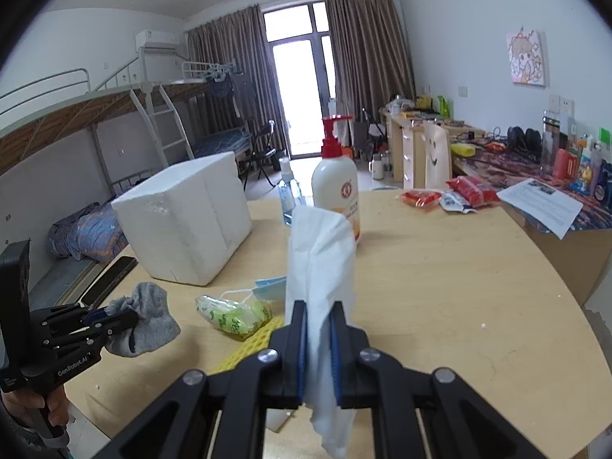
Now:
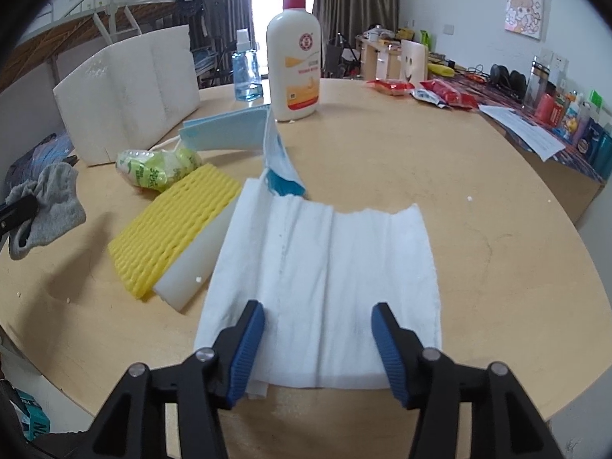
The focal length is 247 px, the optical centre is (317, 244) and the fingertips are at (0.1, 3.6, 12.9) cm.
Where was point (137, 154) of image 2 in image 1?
[216, 302]
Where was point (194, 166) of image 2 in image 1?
[268, 317]
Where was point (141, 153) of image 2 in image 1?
[221, 302]
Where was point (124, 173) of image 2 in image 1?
[206, 317]
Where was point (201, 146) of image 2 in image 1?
[270, 297]
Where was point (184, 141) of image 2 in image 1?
[256, 294]
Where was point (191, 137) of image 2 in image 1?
[262, 293]
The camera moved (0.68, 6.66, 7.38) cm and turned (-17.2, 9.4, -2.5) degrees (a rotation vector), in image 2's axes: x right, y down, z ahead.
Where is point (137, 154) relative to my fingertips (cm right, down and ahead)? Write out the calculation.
In image 1: (216, 302)
Lens distortion: too large to triangulate
Depth ~ 16.5 cm
Right of the camera ~ -16.0 cm
Down from the camera ~ -8.0 cm
Offset = (right, down, depth) - fingertips = (-16.0, -8.0, 16.5) - (0.1, 3.6, 12.9) = (-16.1, -11.6, 3.6) cm
Would the fingertips close on that exact spot? no
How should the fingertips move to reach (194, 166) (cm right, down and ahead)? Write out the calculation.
In image 1: (268, 317)
Lens distortion: too large to triangulate
Depth ~ 18.7 cm
Right of the camera ~ -10.7 cm
Down from the camera ~ -6.8 cm
Offset = (right, down, depth) - fingertips = (-10.7, -6.8, 18.7) - (0.1, 3.6, 12.9) = (-10.8, -10.4, 5.8) cm
Would the fingertips close on that exact spot? no
